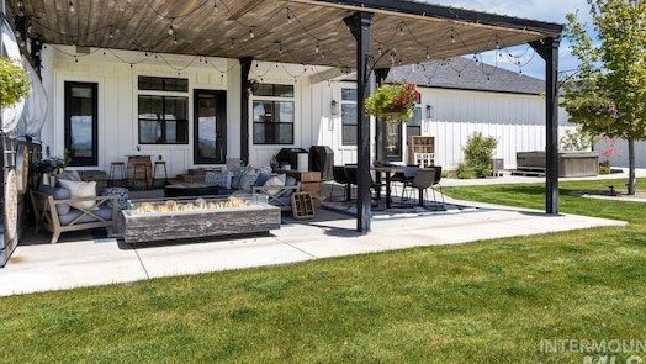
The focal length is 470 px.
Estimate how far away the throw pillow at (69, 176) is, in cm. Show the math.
Edge pixels: (56, 175), (80, 178)
Real size: about 35.7 cm
Size in the image = sqrt((80 - 56)^2 + (178 - 175)^2) = 24 px
Distance from the camera = focal length * real size / size in the image = 470 * 35.7 / 24 = 699.1 cm
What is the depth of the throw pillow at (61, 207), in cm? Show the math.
Edge pixels: (58, 186), (64, 215)
Real size: about 36.6 cm
Size in the image = sqrt((64 - 58)^2 + (215 - 186)^2) = 30 px
Distance from the camera = focal length * real size / size in the image = 470 * 36.6 / 30 = 573.4 cm
